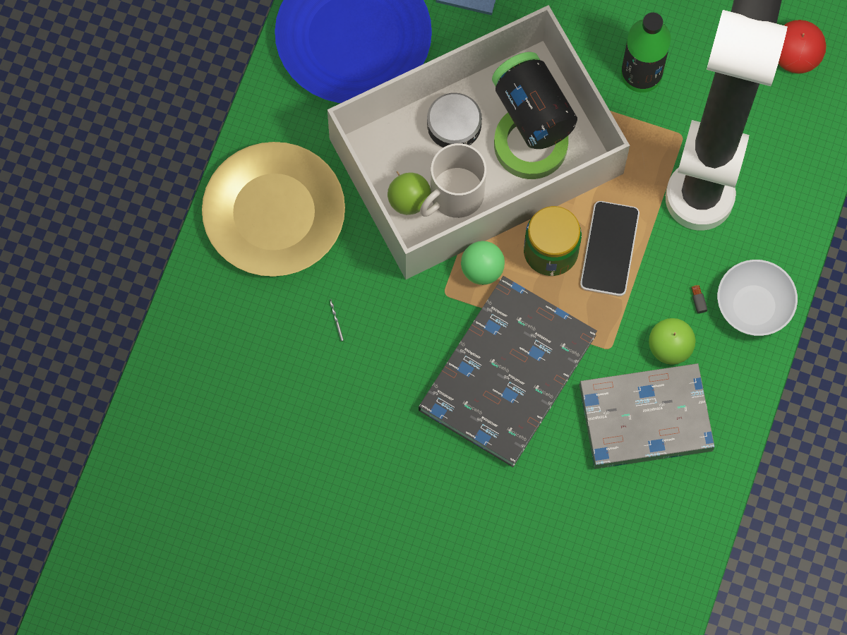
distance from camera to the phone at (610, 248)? 13.1 feet
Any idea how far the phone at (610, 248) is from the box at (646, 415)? 0.9 feet
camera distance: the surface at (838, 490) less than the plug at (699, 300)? no
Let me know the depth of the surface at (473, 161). 13.0 feet
